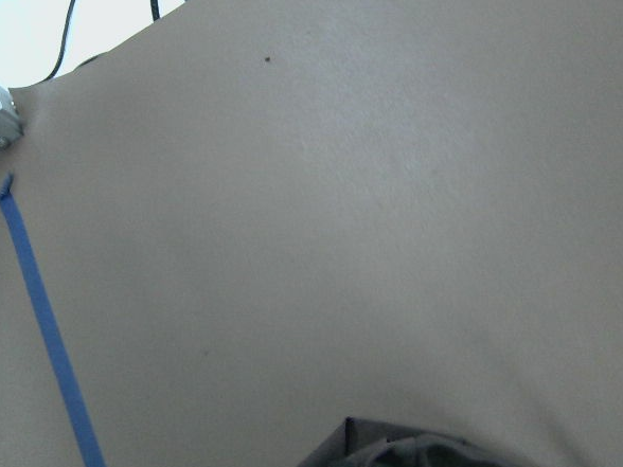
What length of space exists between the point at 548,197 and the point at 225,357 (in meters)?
0.185

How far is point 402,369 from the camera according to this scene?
235 mm

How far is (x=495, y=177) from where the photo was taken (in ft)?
0.838

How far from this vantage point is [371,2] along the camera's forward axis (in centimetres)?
30.8

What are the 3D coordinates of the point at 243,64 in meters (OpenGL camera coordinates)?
(-0.044, 0.109, -0.314)

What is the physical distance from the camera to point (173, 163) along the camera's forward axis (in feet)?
0.988

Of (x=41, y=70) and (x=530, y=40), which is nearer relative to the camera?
(x=530, y=40)

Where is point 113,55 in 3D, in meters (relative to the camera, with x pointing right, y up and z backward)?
(-0.136, 0.123, -0.339)

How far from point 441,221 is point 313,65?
129 mm

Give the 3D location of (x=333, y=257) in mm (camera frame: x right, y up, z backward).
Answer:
(12, -13, -260)

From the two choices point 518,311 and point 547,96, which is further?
point 547,96

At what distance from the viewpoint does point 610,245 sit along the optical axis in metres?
0.234

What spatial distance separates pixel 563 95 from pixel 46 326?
317 mm

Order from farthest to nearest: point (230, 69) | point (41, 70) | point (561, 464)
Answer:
1. point (41, 70)
2. point (230, 69)
3. point (561, 464)

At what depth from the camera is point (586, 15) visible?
274 mm

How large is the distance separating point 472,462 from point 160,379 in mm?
158

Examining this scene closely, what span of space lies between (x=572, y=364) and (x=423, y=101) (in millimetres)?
157

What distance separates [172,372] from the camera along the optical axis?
0.853ft

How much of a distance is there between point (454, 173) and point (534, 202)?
43 millimetres

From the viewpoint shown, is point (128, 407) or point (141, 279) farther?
point (141, 279)

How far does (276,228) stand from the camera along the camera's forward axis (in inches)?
10.75

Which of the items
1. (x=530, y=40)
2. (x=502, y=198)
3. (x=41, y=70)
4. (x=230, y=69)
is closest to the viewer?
(x=502, y=198)

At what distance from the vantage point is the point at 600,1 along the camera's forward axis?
0.275 metres
